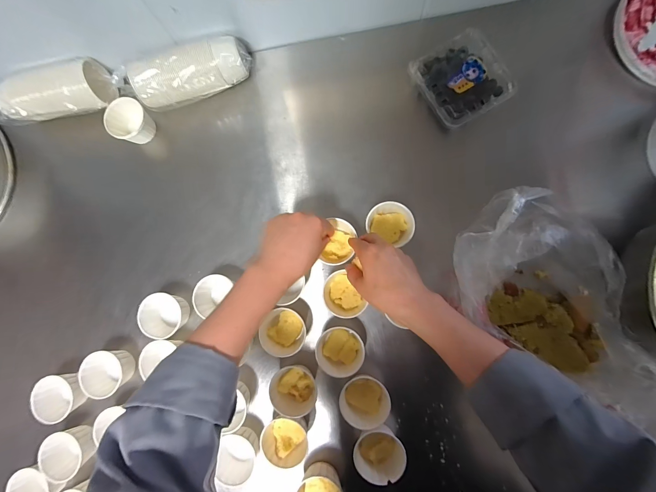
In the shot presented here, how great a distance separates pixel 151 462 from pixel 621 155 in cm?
73.1

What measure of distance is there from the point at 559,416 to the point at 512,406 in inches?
1.21

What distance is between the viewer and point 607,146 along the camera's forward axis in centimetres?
47.7

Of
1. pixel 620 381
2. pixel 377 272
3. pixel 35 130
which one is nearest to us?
pixel 377 272

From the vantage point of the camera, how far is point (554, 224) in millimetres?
336

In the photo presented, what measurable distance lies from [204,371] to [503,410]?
260 millimetres

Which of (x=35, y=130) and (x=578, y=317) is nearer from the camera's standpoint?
(x=578, y=317)

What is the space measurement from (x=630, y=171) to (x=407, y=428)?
0.533 m

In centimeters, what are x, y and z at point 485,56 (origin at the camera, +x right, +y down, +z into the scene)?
(23.7, -28.6, 42.2)

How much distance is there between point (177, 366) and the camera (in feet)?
0.814

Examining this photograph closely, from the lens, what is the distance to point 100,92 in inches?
17.93

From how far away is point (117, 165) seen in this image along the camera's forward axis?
0.487 m

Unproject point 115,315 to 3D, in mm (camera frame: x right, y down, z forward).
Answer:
(-355, 116, 468)

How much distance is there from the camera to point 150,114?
0.479 meters

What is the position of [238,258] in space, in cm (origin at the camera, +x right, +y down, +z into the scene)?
(-14.6, 2.0, 45.4)

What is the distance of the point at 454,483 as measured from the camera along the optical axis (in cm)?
39.8

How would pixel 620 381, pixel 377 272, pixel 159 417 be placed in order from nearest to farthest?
pixel 159 417, pixel 377 272, pixel 620 381

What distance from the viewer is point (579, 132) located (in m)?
0.523

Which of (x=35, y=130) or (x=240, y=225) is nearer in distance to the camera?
(x=240, y=225)

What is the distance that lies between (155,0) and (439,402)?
68.5cm

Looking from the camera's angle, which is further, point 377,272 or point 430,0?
point 430,0

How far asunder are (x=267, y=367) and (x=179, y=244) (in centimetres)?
25.1

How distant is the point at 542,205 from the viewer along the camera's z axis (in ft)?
1.157
